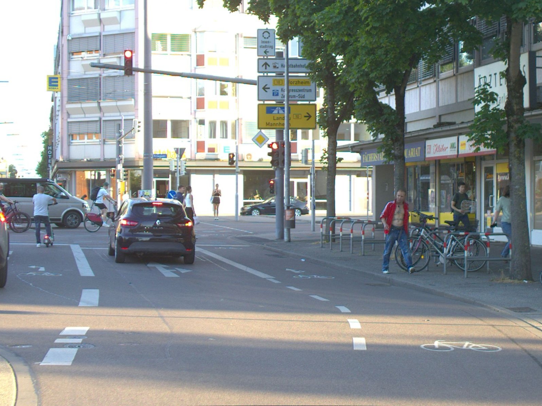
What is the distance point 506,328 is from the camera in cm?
1315

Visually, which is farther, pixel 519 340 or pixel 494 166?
pixel 494 166

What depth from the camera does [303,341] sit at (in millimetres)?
11616

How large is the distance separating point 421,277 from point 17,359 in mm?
12094

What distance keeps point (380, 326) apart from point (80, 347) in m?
3.92

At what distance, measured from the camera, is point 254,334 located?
12.1 m

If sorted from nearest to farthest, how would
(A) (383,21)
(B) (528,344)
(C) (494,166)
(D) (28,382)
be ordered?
1. (D) (28,382)
2. (B) (528,344)
3. (A) (383,21)
4. (C) (494,166)

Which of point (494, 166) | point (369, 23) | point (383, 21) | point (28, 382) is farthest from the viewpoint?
point (494, 166)

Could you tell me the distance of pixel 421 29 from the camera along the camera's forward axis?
823 inches

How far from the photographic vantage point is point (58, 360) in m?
10.00

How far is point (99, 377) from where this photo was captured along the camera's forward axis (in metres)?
9.04

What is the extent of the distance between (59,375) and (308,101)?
96.9 feet

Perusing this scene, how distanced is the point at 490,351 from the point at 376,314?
384 centimetres

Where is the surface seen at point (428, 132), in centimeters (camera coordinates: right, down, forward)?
(443, -196, 3258)

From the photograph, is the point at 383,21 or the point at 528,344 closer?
the point at 528,344

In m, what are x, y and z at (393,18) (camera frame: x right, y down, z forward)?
(1.88, -2.82, 17.73)

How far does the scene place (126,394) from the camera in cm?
834

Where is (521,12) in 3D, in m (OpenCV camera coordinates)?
(3.76, -2.85, 17.39)

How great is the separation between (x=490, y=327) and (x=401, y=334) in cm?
123

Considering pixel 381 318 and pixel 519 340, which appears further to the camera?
pixel 381 318

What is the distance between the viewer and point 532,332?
41.8 ft

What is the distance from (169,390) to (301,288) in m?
10.8

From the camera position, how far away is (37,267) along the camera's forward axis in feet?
75.1
